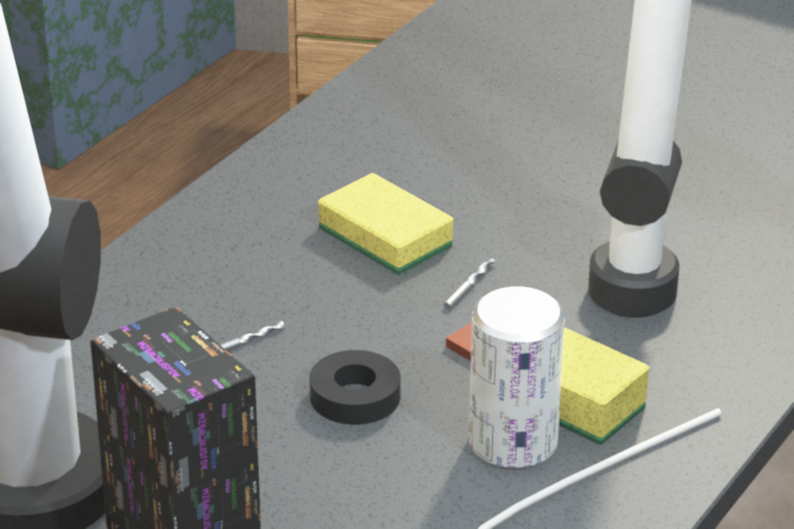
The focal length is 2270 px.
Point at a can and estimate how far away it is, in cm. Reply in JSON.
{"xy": [515, 377], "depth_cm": 160.9}
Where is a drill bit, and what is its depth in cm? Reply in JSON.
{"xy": [251, 336], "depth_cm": 178.8}
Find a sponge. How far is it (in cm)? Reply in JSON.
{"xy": [385, 223], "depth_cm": 188.0}
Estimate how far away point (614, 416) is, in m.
1.684
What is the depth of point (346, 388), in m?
1.709
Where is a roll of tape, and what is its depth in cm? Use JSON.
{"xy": [355, 400], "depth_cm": 169.7}
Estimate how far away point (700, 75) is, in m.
2.150
